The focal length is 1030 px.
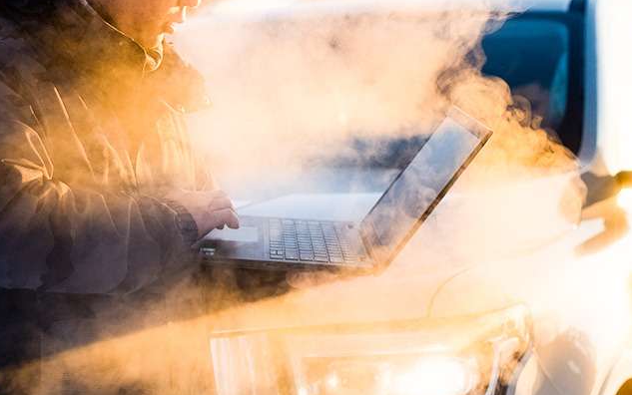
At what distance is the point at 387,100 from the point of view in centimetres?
293

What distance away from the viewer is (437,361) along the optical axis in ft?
5.90

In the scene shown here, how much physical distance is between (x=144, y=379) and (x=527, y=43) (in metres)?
1.86

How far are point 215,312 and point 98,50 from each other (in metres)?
0.49

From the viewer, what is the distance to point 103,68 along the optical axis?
1609mm

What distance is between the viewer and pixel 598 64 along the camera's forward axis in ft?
9.56

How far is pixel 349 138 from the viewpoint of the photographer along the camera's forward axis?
2820mm

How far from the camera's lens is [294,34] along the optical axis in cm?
330

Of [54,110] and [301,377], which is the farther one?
[301,377]

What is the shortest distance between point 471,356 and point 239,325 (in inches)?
16.0

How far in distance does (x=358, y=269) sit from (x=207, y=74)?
1.64 m

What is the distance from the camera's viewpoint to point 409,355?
5.90 ft

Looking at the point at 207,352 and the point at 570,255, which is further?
the point at 570,255

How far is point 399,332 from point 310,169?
95 cm

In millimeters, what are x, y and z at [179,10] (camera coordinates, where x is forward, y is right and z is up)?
(1711, -229, 313)

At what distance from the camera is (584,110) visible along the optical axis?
2.77m

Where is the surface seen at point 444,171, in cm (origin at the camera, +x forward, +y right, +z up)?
(181, 22, 5)

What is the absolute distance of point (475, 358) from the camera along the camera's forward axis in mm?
1817

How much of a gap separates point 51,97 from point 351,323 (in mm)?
655

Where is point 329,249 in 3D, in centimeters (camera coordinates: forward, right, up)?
(177, 2, -9)

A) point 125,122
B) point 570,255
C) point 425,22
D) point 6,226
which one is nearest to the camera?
point 6,226

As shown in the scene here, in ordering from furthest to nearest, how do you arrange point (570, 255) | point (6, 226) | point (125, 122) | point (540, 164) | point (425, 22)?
point (425, 22)
point (540, 164)
point (570, 255)
point (125, 122)
point (6, 226)

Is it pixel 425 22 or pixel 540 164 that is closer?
pixel 540 164
